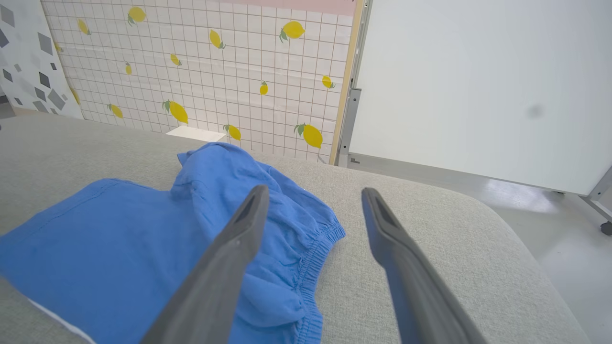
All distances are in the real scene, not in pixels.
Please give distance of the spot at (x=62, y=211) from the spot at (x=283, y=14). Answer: Estimated: 775 mm.
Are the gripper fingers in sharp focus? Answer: No, the two dark fingers in the foreground look blurry.
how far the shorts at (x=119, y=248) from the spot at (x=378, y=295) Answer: Just about 258 mm.
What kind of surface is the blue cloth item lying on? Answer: It is lying on a flat, speckled grey-beige surface with a rounded corner.
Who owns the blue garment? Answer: I can't tell from the photo who owns it.
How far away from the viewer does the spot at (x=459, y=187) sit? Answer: I'd say 1122 mm.
